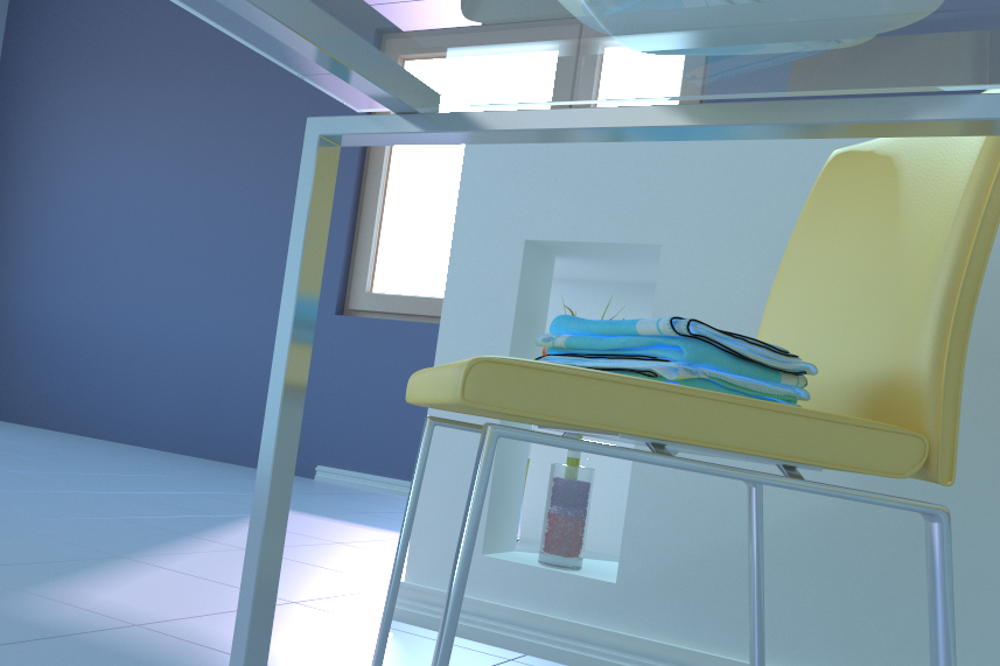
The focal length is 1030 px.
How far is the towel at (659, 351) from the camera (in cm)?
98.8
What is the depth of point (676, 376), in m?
0.97
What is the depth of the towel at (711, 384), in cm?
99.0
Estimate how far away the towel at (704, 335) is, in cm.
98.7
